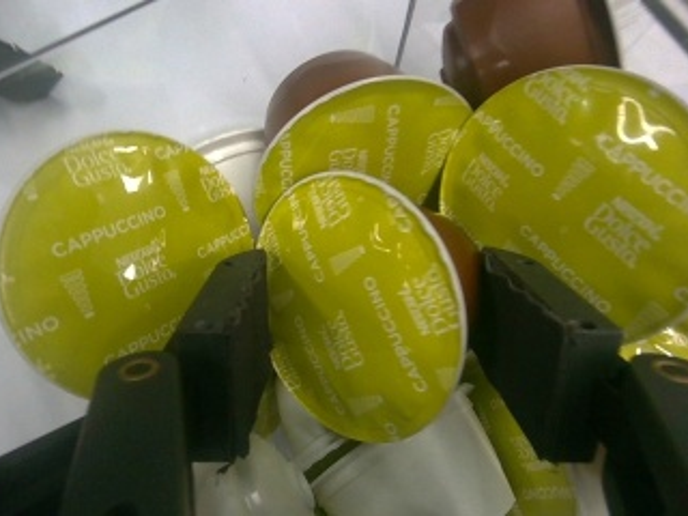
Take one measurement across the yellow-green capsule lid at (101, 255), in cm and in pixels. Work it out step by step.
Real size ≈ 4.7 cm
Edge pixels: (14, 343), (200, 157)
Apparent size = √((200 − 14)² + (343 − 157)²) = 263 px
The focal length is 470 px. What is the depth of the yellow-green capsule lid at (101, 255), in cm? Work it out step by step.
Depth = focal length × real size / apparent size = 470 × 4.7 / 263 = 8.4 cm
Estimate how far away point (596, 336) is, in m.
0.061
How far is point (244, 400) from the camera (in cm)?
6.8
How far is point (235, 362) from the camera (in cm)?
6.5
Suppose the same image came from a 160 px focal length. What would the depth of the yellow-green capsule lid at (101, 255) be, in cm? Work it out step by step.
Depth = focal length × real size / apparent size = 160 × 4.7 / 263 = 2.9 cm
